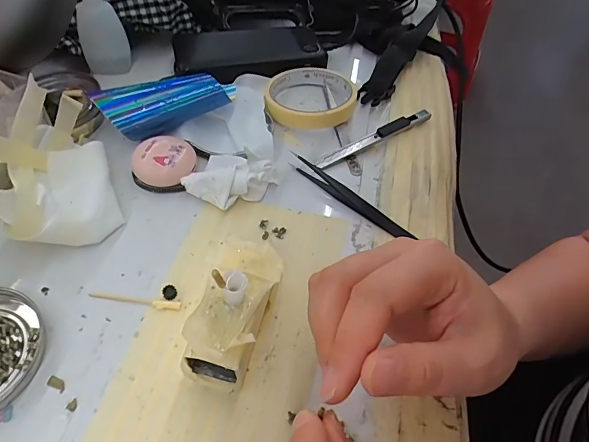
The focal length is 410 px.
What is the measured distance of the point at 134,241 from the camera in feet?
0.949

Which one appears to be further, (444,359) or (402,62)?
(402,62)

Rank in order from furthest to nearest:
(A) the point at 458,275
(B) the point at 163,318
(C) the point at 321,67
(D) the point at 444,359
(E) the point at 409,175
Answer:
(C) the point at 321,67, (E) the point at 409,175, (B) the point at 163,318, (A) the point at 458,275, (D) the point at 444,359

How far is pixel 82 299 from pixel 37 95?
0.466 feet

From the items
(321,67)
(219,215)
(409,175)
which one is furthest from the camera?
(321,67)

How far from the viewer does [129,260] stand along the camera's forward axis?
279mm

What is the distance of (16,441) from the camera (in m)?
0.207

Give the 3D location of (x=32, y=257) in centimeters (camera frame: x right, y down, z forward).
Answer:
(-17.8, 2.5, 27.5)

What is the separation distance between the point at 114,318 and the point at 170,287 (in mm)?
38

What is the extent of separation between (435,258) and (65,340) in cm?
21.5

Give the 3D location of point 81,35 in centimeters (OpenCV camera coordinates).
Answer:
(-20.7, -18.1, 39.5)

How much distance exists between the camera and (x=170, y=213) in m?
0.310

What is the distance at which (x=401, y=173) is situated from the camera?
1.143 ft

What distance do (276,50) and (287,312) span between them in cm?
28.6

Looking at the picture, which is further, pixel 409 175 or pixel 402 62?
pixel 402 62

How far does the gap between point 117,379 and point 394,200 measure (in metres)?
0.231

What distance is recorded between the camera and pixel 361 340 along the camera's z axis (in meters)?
0.158

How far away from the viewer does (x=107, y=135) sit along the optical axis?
0.359 metres

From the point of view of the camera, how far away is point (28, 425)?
0.212 meters

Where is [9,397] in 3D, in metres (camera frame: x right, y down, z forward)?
(-0.154, 0.095, 0.219)

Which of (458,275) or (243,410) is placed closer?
(458,275)

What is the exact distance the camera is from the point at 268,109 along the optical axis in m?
0.379

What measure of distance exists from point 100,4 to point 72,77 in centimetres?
7.5
